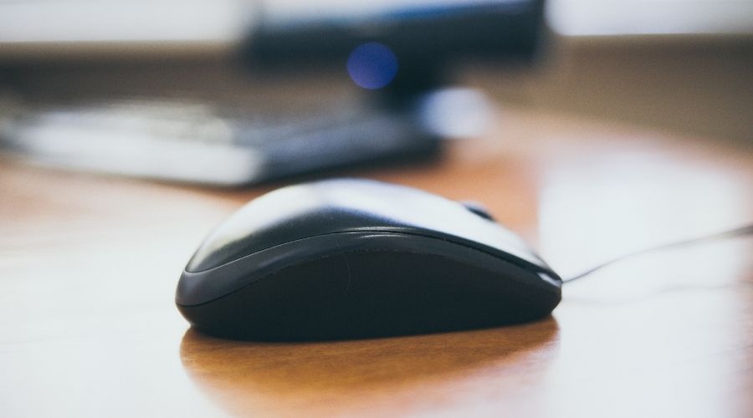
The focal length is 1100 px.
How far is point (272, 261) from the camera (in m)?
0.308
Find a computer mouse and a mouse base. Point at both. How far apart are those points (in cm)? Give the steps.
Computer mouse: pixel (360, 266), depth ≈ 31.1 cm
Mouse base: pixel (376, 300), depth ≈ 31.4 cm
Difference in the image plane ≈ 1.1 cm
Depth difference = 31.4 − 31.1 = 0.3 cm
Total distance = √(difference in the image plane² + depth difference²) = √(1.1² + 0.3²) = 1.1 cm
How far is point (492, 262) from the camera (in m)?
0.319
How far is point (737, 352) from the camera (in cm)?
30.3
